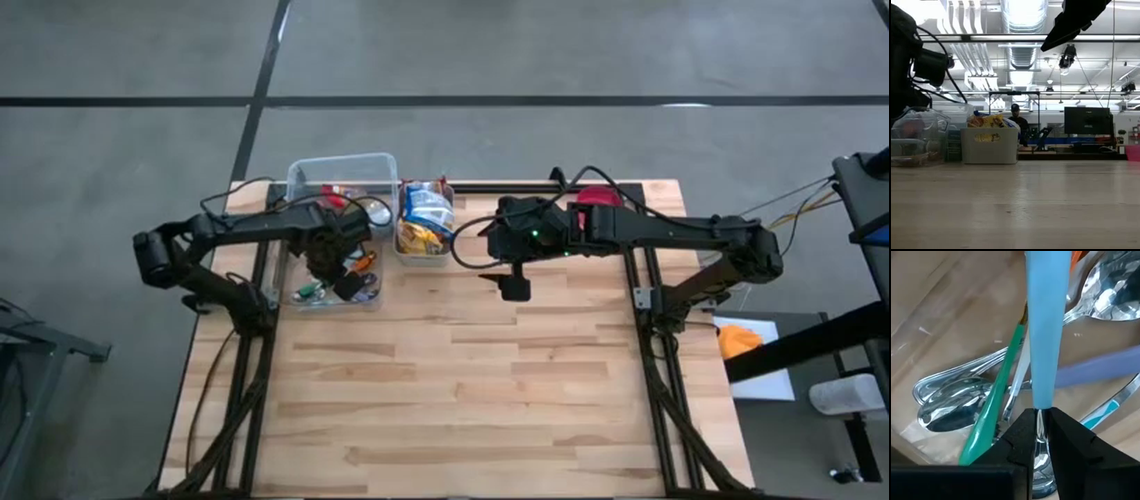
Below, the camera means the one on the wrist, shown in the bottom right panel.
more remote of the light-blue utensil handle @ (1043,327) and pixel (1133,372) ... Pixel (1133,372)
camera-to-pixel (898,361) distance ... 5.8 inches
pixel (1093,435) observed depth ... 2.9 inches
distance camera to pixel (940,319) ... 5.2 inches
